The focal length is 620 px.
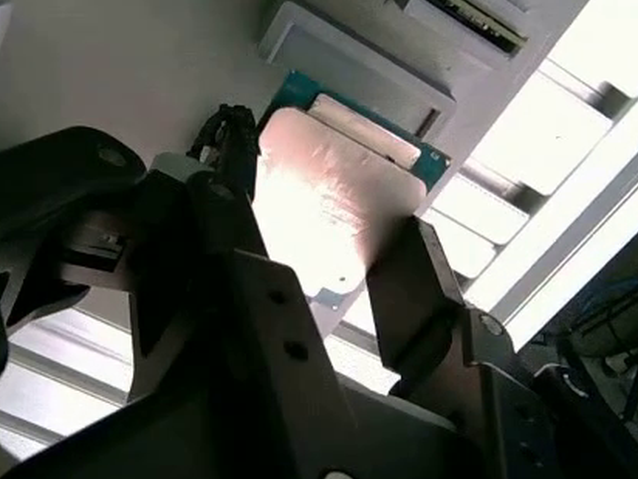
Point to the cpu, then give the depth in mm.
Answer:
[330, 188], 148 mm

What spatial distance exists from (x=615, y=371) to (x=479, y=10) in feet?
4.334

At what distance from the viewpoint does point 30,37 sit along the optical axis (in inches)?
6.87

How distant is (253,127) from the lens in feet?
0.467

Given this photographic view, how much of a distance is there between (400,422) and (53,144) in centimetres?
7.2

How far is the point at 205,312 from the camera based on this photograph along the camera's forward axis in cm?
9.1

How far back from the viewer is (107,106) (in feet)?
0.610

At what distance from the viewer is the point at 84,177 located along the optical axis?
0.326ft

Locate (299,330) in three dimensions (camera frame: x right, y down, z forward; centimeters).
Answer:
(-0.3, 1.3, 8.6)

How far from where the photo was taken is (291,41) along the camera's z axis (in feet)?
0.549

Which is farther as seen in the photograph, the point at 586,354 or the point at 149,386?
the point at 586,354

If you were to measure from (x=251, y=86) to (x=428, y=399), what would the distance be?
0.364 ft

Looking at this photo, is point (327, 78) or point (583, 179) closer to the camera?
point (327, 78)

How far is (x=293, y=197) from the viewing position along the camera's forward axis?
0.149 meters

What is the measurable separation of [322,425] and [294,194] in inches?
3.26

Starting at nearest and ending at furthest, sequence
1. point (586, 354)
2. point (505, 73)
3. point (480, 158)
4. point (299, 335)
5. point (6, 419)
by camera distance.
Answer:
point (299, 335)
point (505, 73)
point (480, 158)
point (6, 419)
point (586, 354)

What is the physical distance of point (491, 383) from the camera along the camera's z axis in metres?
0.100

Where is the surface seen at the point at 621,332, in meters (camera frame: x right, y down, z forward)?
(0.589, 0.181, 1.227)
